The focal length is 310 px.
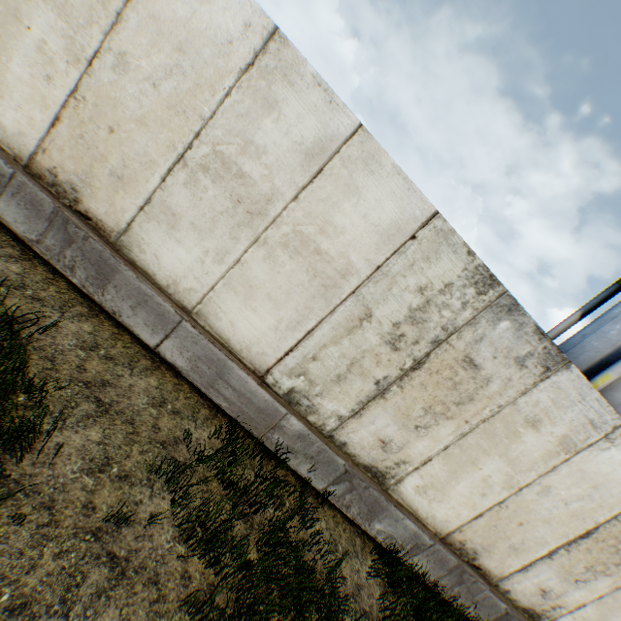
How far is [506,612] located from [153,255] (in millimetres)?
7512

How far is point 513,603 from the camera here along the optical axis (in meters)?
4.93

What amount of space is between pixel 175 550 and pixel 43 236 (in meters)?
3.73

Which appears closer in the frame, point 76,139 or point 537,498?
point 76,139

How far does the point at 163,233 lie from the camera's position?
3641mm

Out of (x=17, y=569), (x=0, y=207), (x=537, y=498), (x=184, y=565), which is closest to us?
(x=17, y=569)

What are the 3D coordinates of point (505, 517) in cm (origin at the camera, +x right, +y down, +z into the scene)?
(281, 299, 448)

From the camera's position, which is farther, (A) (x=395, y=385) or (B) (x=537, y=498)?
(B) (x=537, y=498)

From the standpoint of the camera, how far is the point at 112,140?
11.1ft

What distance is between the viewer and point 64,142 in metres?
3.43

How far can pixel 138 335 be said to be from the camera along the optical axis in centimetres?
398

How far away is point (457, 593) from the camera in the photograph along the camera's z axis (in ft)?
16.1

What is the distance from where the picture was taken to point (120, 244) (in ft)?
12.2

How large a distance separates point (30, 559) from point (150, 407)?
1625mm

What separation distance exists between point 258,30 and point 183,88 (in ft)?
3.07

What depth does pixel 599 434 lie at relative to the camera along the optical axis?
159 inches

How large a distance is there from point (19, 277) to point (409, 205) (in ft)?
14.6

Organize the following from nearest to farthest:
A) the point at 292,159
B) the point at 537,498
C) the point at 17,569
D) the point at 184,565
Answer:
the point at 17,569 < the point at 184,565 < the point at 292,159 < the point at 537,498

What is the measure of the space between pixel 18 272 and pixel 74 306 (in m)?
0.64

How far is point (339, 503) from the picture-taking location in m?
4.54

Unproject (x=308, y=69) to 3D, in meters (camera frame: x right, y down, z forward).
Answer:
(-0.02, -2.41, 3.10)

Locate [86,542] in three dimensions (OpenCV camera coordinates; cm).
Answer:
(-168, 174, 233)
